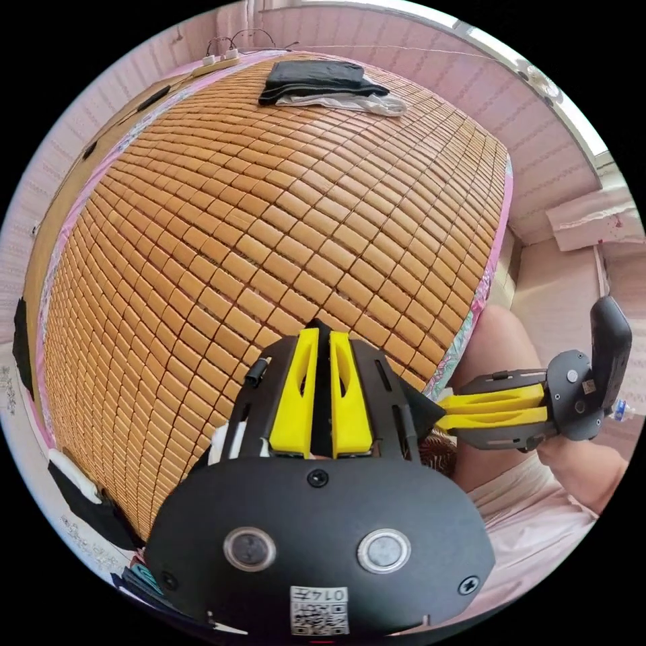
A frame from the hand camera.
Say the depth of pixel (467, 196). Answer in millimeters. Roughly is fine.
222 mm

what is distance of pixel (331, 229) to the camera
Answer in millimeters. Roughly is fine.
203 mm

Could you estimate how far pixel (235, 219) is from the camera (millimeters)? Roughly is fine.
194 mm

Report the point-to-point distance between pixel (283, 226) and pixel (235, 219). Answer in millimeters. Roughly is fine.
63 mm

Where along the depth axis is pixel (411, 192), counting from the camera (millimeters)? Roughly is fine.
212 mm

